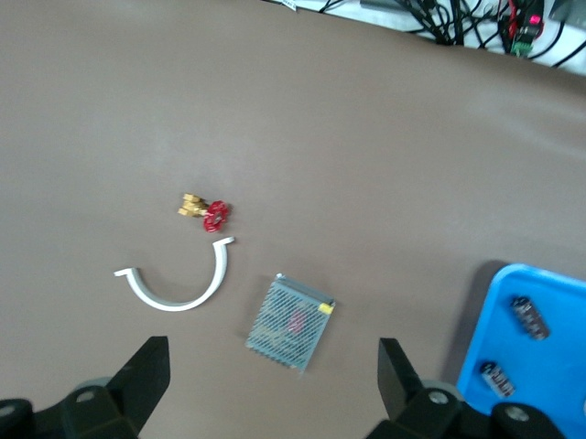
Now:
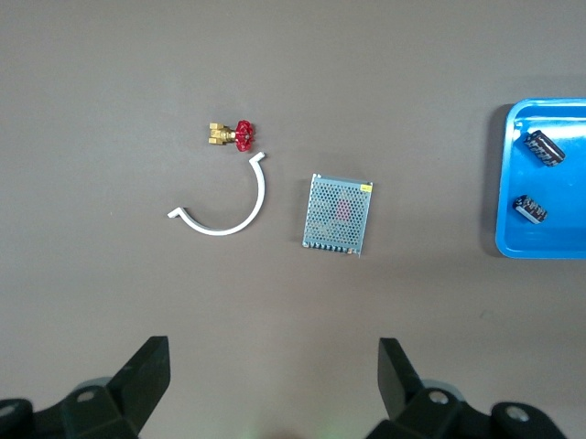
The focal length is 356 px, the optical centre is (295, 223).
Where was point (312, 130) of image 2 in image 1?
[289, 228]
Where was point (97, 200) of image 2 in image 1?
[51, 234]
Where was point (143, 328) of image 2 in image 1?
[54, 380]
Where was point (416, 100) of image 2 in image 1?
[405, 229]
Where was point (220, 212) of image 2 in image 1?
[171, 284]
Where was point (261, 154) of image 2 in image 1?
[229, 238]
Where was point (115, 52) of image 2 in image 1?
[116, 96]
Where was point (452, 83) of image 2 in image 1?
[447, 223]
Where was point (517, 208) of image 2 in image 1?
[483, 375]
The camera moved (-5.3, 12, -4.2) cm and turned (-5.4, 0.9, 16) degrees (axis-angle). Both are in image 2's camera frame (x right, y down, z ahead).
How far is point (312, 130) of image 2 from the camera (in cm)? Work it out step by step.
Match in image 1: (289, 228)
Lens distortion: small
Without the rotation = (289, 228) rotated by (5.4, -0.9, -16) degrees = (280, 197)
Parallax in y = 197 − 130 = 67 px
Pixels from centre = 197 − 223 = -26 px
Depth = (focal length × move down − pixels from centre × move ahead) ÷ parallax = (356 × 12 − (-26) × (-4.2)) ÷ 67 = (4272 − 109.2) ÷ 67 = 4162.8 ÷ 67 = 62.1 cm
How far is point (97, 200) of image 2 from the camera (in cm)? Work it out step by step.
Match in image 1: (51, 234)
Lens distortion: small
Without the rotation = (51, 234) rotated by (5.4, -0.9, -16) degrees = (53, 269)
Parallax in y = 269 − 200 = 69 px
Pixels from centre = 269 − 223 = 46 px
Depth = (focal length × move down − pixels from centre × move ahead) ÷ parallax = (356 × 12 − 46 × (-4.2)) ÷ 69 = (4272 − (-193.2)) ÷ 69 = 4465.2 ÷ 69 = 64.7 cm
